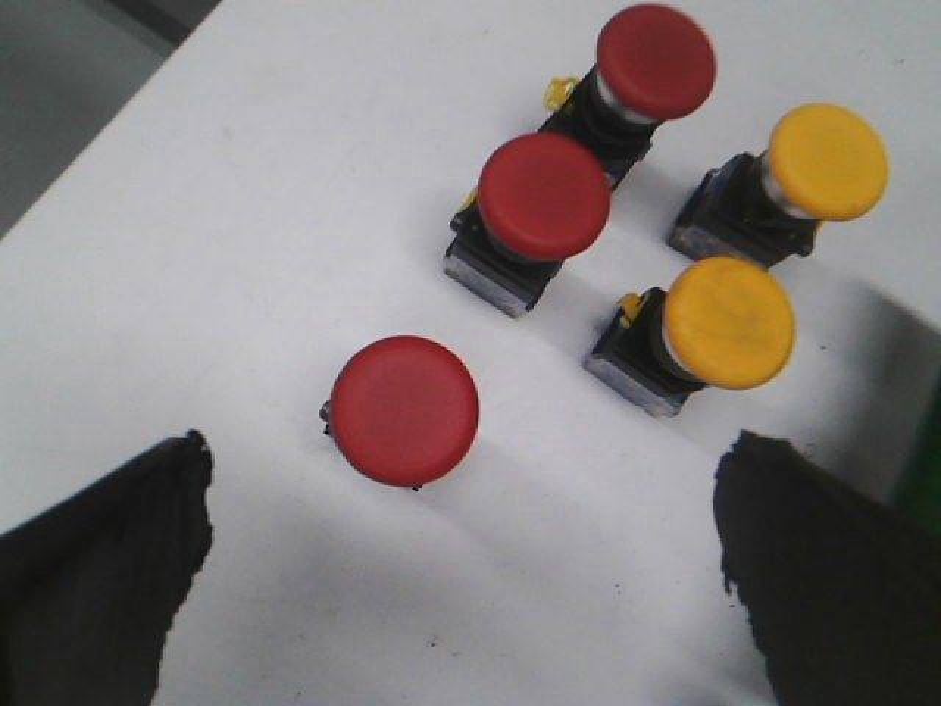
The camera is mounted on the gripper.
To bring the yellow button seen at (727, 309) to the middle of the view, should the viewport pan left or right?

right

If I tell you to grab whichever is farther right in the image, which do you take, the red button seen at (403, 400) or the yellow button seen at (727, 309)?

the yellow button

